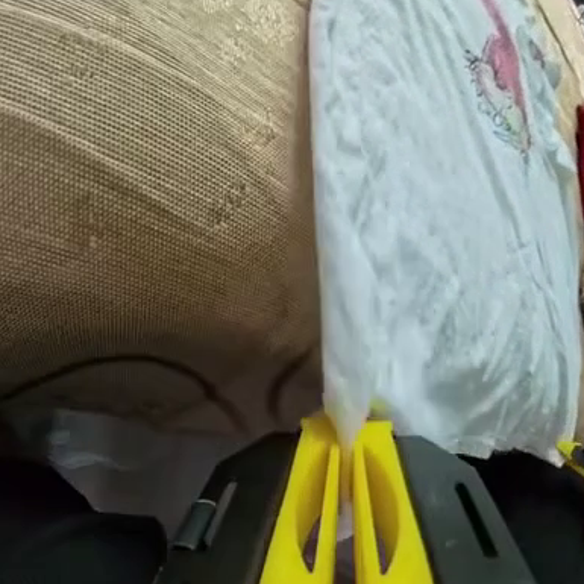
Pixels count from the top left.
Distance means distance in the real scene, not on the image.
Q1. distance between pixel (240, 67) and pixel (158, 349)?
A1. Somewhere around 119 mm.

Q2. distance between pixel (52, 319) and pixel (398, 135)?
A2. Somewhere around 196 mm.

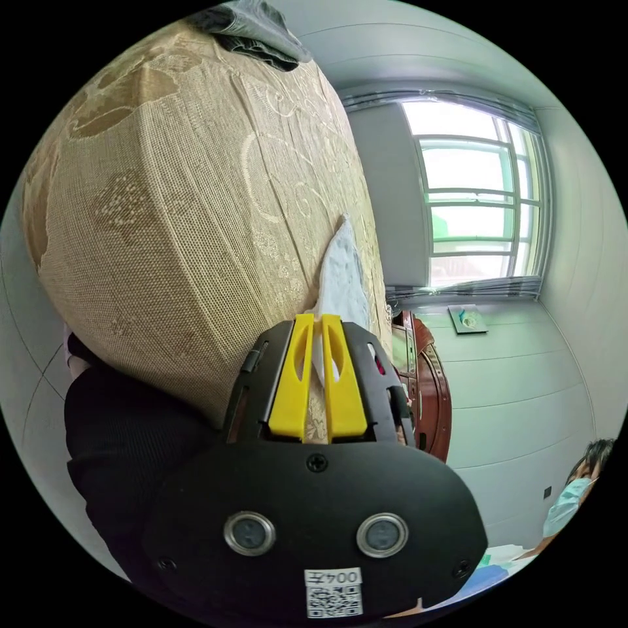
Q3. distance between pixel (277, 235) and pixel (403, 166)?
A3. Somewhere around 2181 mm.

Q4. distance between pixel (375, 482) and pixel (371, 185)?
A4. Somewhere around 2239 mm.

